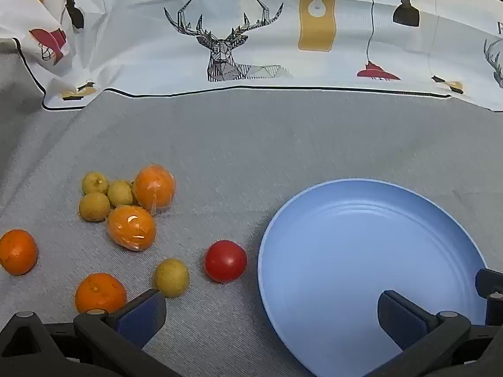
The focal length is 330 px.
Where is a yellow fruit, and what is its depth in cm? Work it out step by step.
Position in the image: (171, 277)
Opposite edges: (159, 264), (185, 291)
Span in the image = sqrt((185 - 159)^2 + (291 - 264)^2) = 37 px
Real span ≈ 2.7 cm
Distance from the camera = focal length * real span / span in the image = 330 * 2.7 / 37 = 24.1 cm
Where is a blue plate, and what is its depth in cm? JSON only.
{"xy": [344, 242], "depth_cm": 27.3}
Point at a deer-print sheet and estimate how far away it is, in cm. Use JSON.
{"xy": [169, 22], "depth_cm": 44.5}
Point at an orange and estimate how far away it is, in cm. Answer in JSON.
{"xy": [17, 252], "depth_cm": 20.6}
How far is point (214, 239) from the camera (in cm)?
27.0
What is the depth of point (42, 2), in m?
0.293
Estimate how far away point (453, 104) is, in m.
0.462
